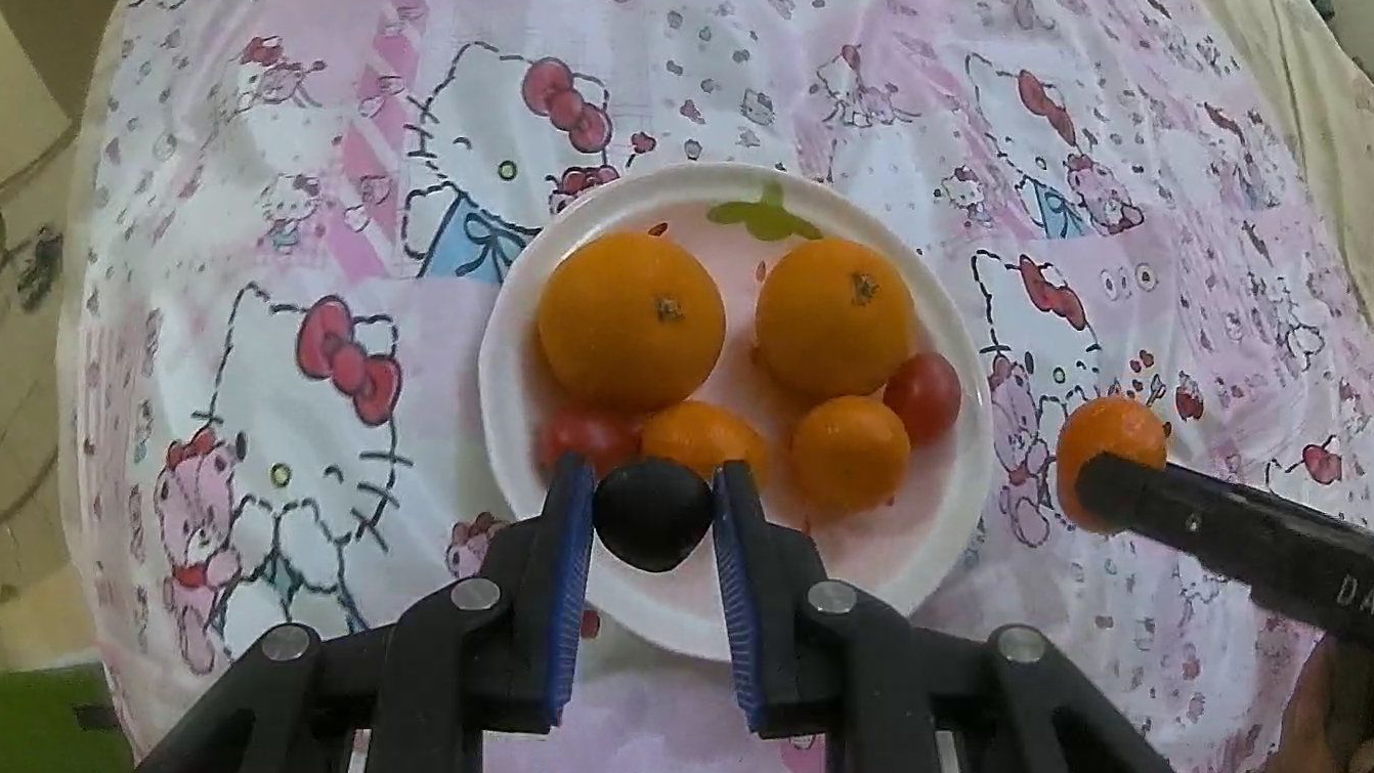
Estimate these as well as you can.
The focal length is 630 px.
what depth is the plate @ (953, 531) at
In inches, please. 8.1 in
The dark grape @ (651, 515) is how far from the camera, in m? 0.112 m
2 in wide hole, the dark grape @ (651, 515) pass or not Yes
